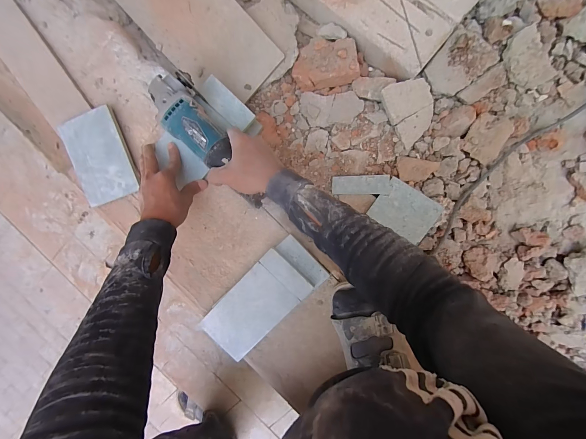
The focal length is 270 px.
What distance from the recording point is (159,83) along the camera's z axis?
1.335 feet

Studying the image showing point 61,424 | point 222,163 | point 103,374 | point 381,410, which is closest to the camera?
point 381,410

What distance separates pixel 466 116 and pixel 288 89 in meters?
0.311

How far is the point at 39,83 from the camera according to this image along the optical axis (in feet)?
1.613

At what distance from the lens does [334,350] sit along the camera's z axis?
19.62 inches

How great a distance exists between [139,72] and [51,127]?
0.206 metres

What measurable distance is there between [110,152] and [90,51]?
7.25 inches

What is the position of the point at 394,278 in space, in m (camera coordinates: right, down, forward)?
(0.103, 0.060, 0.276)

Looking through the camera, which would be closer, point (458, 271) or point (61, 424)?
point (61, 424)

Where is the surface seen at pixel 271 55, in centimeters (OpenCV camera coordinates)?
(-3.7, -28.4, 47.0)

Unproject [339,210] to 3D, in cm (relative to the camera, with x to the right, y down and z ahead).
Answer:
(5.5, -1.1, 31.7)

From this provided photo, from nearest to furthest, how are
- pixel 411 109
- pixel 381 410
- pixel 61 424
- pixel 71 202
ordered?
pixel 381 410, pixel 61 424, pixel 411 109, pixel 71 202

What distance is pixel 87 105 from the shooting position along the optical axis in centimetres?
48.8

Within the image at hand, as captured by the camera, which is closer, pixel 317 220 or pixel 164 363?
pixel 317 220

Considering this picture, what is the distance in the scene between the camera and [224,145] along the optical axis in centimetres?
39.1

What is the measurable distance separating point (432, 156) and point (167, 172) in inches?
17.60

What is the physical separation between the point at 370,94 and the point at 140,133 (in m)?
0.414

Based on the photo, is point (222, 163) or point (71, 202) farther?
point (71, 202)

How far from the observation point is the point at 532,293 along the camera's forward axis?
1.611 feet

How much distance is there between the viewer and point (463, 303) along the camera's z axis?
0.232 m

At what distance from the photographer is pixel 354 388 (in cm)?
14.8

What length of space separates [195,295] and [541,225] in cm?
64.6

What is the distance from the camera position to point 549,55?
465 mm
